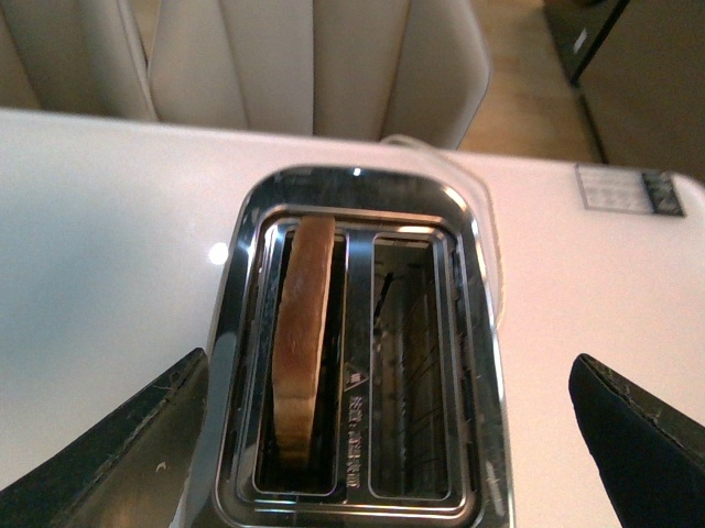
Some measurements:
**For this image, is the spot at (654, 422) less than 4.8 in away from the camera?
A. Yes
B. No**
A

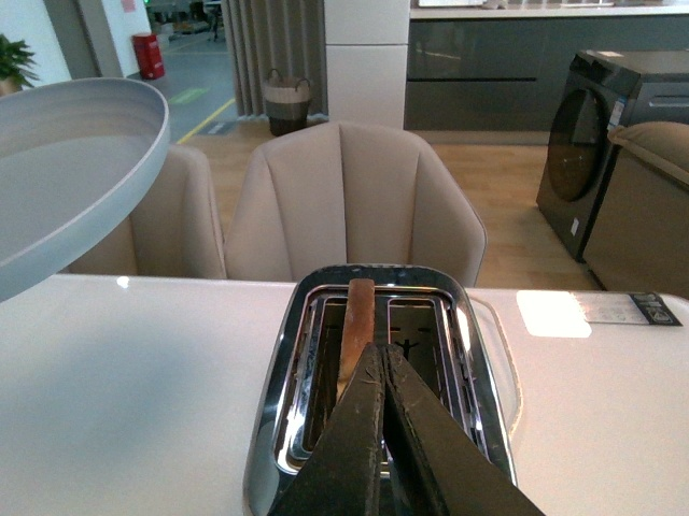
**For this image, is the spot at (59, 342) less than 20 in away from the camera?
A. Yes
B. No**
B

